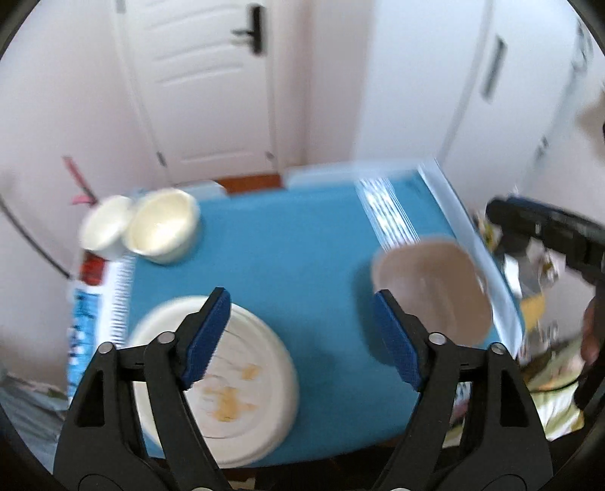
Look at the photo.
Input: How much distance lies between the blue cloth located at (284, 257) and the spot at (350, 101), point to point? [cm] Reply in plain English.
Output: Measured point to point, the blue cloth located at (284, 257) and the spot at (350, 101) are 39.7 cm apart.
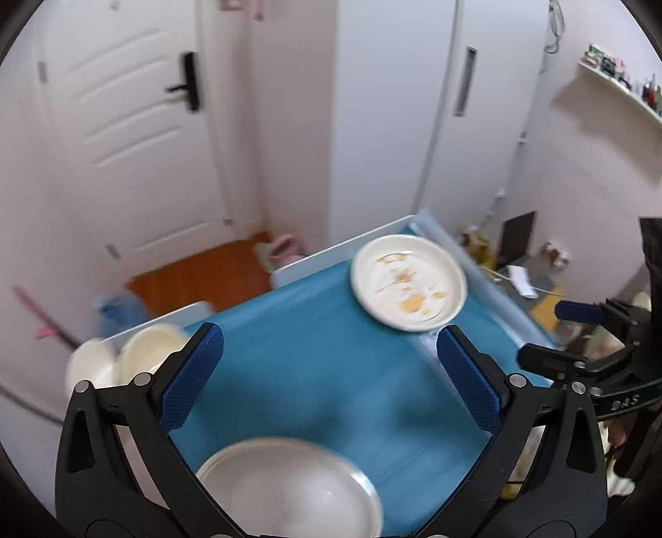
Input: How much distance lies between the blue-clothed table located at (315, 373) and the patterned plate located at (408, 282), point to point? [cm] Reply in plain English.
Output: Measured point to point, the blue-clothed table located at (315, 373) and the patterned plate located at (408, 282) are 20.6 cm apart.
